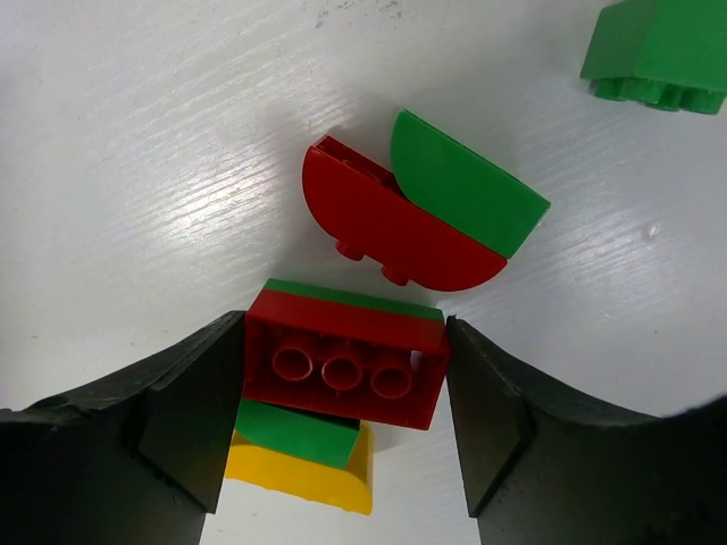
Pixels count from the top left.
**Question:** the yellow lego at (347, 488) vs the red lego at (354, 198), which is further away
**Answer:** the yellow lego

**Question:** In the real world, how wide is the green lego at (443, 176) (mm)?
**Answer:** approximately 19 mm

**Question:** Need the green lego at (443, 176)'s length. Answer in mm.
**Answer:** approximately 45 mm

**Question:** Compute the norm of the vector from the red lego at (354, 198) to the yellow lego at (347, 488). Answer in mm.
**Answer:** approximately 107 mm

